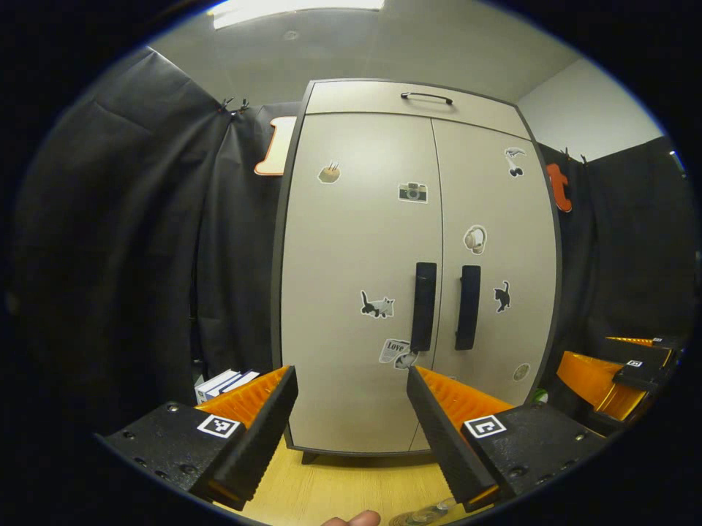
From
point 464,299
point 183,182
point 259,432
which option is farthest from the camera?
point 183,182

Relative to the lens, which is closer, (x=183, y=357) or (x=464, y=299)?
(x=464, y=299)

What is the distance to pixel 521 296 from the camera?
31.8 cm

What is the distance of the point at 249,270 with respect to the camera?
70.7 cm

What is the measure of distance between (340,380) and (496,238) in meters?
0.362

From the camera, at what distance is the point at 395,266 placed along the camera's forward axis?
33.4 centimetres

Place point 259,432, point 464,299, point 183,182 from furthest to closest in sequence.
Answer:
point 183,182 → point 464,299 → point 259,432

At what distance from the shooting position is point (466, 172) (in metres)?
0.339

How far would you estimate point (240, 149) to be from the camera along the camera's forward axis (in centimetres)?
70.8

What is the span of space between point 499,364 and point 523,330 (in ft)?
0.265

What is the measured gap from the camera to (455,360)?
31.8 centimetres

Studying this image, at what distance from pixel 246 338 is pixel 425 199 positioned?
710 millimetres

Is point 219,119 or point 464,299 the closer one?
point 464,299

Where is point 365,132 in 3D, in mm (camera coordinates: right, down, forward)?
(24, -261, 353)

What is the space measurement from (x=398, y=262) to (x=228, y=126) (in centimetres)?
91.9

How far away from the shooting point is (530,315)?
0.314 m

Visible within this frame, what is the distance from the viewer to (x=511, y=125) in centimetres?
34.0

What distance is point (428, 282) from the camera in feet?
0.980

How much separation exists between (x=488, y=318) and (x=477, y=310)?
5.4 centimetres

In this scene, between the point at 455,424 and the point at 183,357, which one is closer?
the point at 455,424

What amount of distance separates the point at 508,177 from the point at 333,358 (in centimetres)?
47.0

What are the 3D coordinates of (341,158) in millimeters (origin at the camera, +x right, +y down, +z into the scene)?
(-15, -195, 350)

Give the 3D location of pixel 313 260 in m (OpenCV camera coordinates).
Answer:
(-0.055, -0.004, 0.340)
